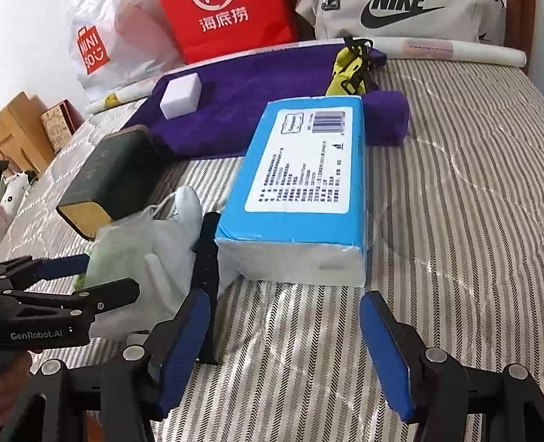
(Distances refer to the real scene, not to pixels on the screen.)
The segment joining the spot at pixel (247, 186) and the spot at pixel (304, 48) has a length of 12.6 inches.
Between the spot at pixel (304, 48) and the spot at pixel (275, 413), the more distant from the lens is the spot at pixel (304, 48).
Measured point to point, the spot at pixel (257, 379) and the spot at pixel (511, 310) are 7.2 inches apart.
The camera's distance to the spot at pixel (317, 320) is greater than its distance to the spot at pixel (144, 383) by 4.9 inches.
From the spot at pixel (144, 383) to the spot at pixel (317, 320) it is 5.6 inches.
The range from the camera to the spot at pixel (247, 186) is 7.8 inches.
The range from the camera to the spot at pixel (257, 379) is 7.0 inches.
